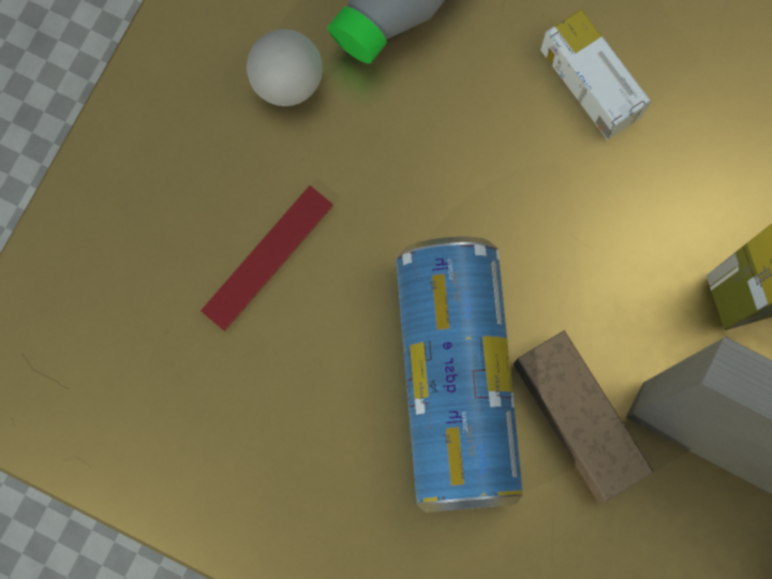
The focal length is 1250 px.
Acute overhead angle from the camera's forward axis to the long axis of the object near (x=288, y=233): 43°
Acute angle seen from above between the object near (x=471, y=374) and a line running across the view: 85°
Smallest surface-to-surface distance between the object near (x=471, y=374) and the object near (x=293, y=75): 100 mm
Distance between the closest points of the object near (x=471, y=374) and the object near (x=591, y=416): 4 mm
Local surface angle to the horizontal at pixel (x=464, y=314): 10°
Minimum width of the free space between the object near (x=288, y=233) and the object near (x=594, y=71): 144 mm
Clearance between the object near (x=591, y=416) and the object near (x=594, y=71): 112 mm
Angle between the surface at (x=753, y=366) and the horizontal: 0°
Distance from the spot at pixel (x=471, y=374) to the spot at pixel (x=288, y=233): 134 mm
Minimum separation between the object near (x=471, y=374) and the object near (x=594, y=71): 92 mm
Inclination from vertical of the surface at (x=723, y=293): 0°
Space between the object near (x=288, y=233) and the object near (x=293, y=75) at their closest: 44 mm
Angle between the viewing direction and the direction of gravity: 10°
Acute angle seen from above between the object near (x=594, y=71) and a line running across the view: 56°
